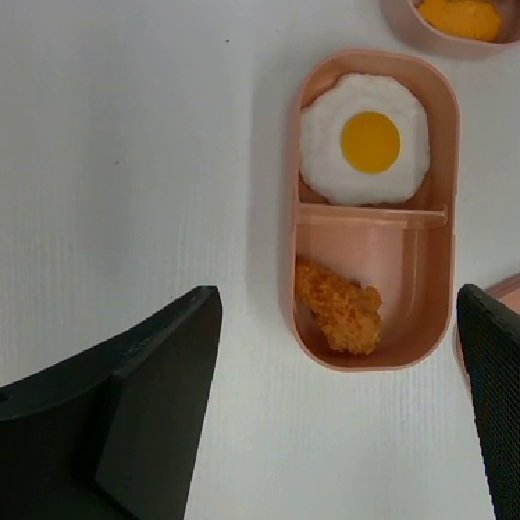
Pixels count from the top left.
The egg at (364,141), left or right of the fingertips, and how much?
right: 0.019 m

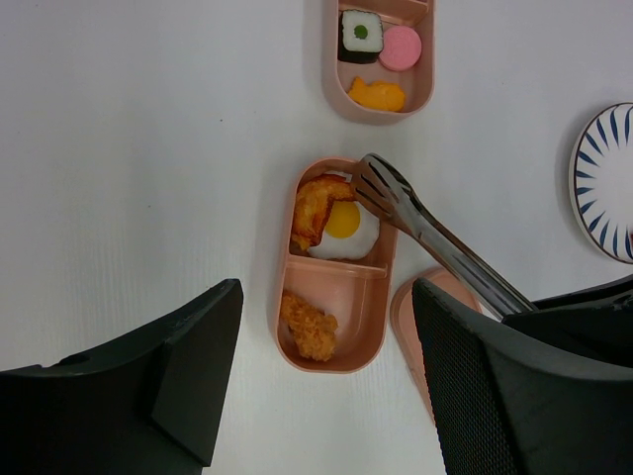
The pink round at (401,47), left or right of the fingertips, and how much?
right: 0.075 m

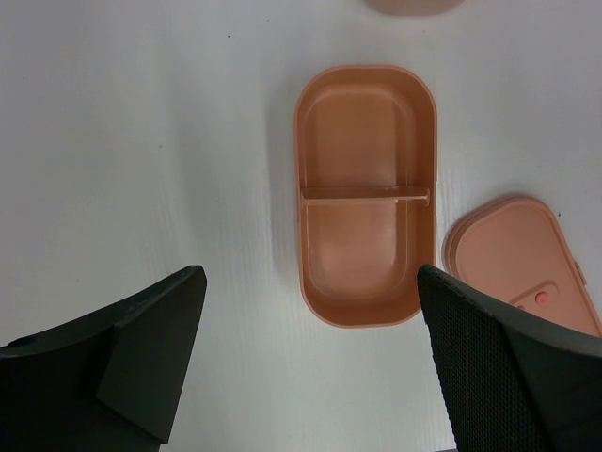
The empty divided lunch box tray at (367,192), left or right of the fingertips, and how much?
right: 0.046 m

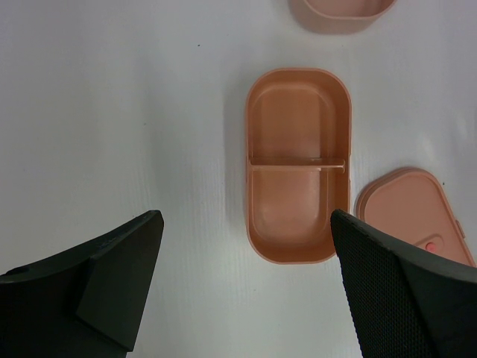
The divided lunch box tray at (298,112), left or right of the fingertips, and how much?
right: 0.058 m

